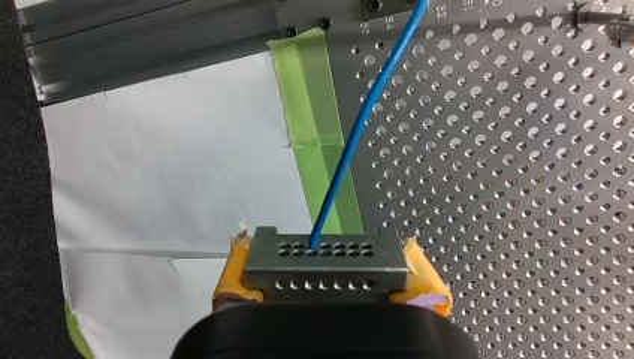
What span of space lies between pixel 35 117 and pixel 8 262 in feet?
0.550

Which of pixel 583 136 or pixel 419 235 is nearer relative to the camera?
pixel 583 136

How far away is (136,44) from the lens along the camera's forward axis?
432 millimetres

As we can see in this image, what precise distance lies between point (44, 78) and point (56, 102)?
2.6cm

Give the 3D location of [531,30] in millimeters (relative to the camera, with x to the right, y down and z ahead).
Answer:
(158, -120, 335)

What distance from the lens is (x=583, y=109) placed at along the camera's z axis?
0.346 m

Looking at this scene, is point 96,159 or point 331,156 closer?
point 331,156

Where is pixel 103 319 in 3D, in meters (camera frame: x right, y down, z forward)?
(-0.283, 0.167, 0.595)

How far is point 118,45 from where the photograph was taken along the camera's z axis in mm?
438

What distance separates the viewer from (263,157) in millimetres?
434

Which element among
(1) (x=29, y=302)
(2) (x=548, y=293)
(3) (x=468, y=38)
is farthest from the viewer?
(1) (x=29, y=302)

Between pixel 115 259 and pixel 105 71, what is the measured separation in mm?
224

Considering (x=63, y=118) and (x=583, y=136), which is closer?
(x=583, y=136)

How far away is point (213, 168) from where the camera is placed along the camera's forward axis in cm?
45.6

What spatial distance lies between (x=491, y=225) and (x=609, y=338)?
153 millimetres

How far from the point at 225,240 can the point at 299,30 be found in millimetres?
234

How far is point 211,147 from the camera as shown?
0.447 metres

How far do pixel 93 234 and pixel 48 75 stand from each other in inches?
7.33

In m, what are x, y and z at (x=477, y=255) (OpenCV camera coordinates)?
(0.146, 0.058, 0.414)

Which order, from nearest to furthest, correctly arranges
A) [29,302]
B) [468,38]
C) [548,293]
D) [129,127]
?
[468,38] → [548,293] → [129,127] → [29,302]

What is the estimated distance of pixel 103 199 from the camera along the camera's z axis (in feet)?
1.692

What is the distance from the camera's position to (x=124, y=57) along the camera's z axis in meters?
0.441

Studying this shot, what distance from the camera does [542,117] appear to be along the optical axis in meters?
0.356
